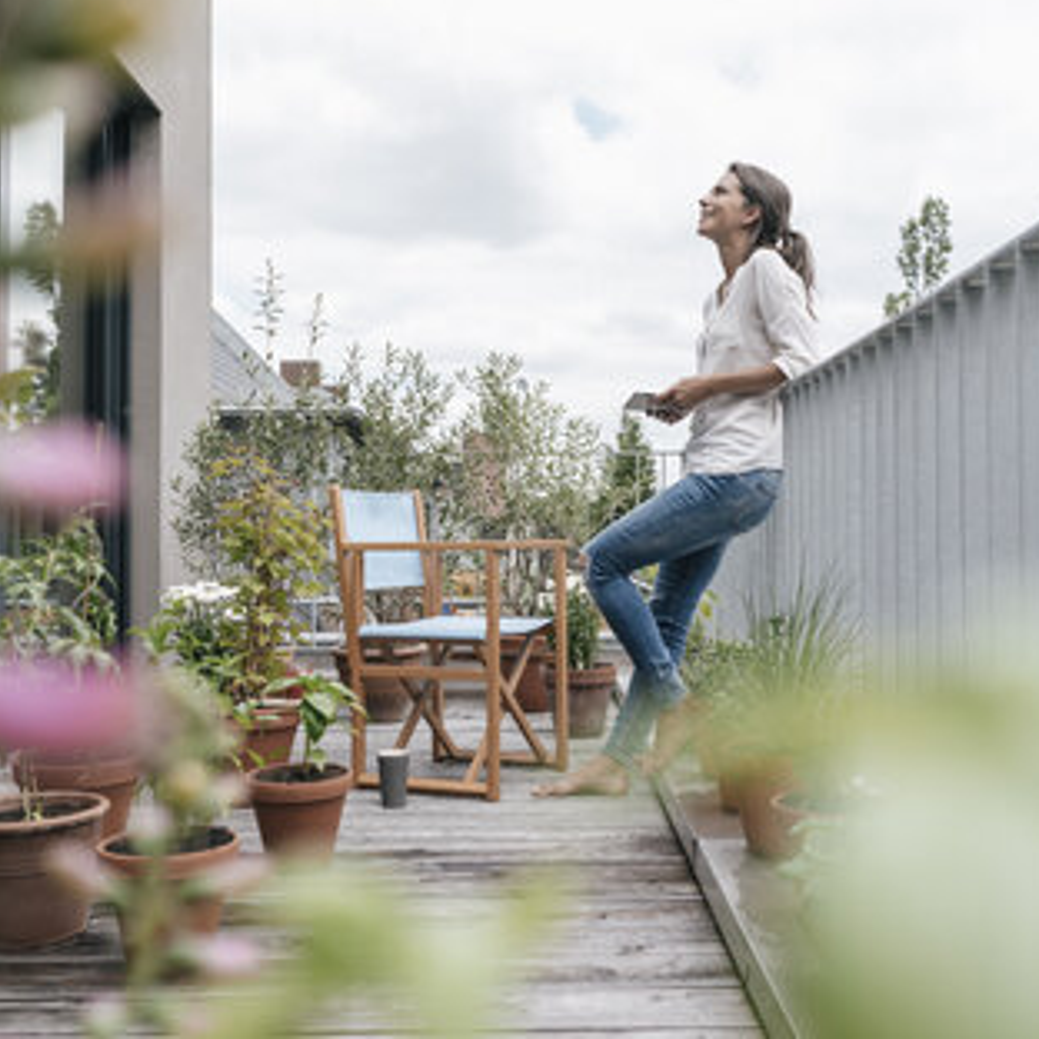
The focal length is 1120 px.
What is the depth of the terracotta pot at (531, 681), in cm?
446.9
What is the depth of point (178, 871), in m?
1.861
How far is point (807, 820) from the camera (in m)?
2.094
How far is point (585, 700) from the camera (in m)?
4.055
